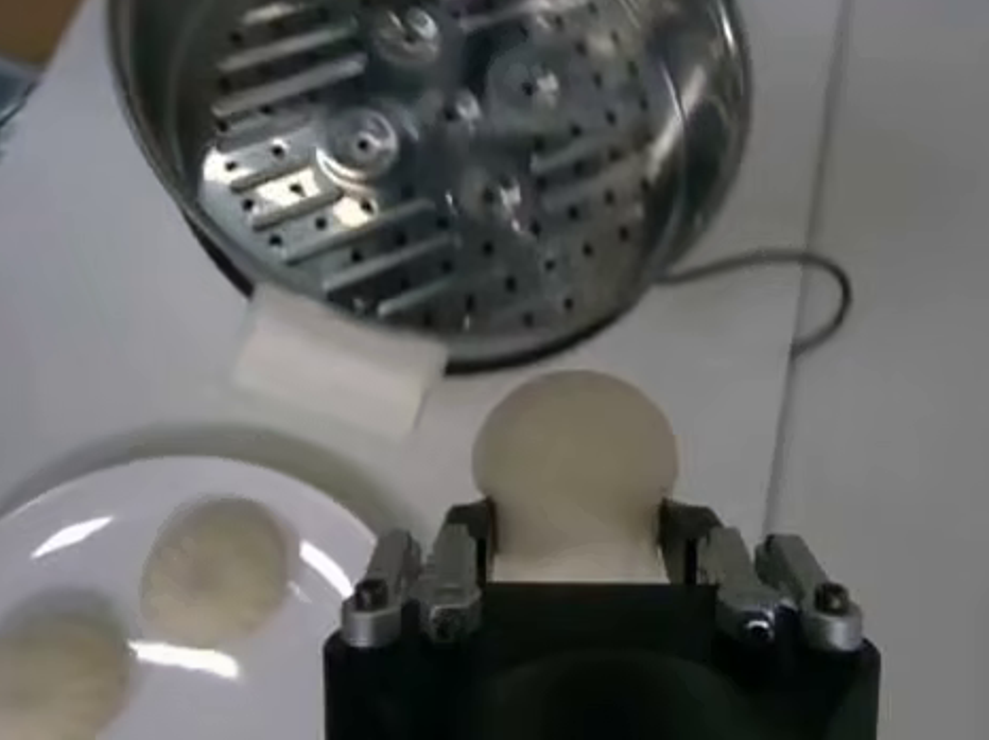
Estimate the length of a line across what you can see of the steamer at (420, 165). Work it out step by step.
Actual size ≈ 26.2 cm
Endpoints: (149, 165), (739, 165)
Size in the image = 739 − 149 = 590 px
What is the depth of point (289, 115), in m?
0.372
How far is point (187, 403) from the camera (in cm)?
46.5
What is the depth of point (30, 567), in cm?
41.2
